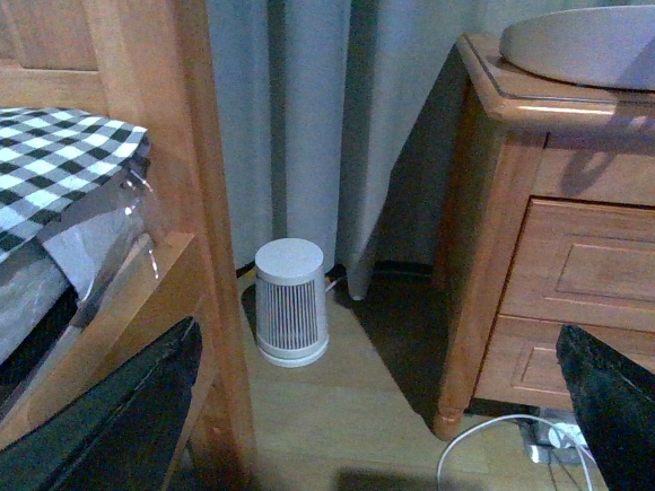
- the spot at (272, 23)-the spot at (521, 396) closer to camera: spot at (521, 396)
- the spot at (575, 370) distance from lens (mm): 95
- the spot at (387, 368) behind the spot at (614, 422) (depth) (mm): 736
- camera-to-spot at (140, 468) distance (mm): 76
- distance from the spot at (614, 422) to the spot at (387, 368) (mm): 762
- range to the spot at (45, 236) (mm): 241
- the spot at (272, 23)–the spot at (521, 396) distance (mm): 637
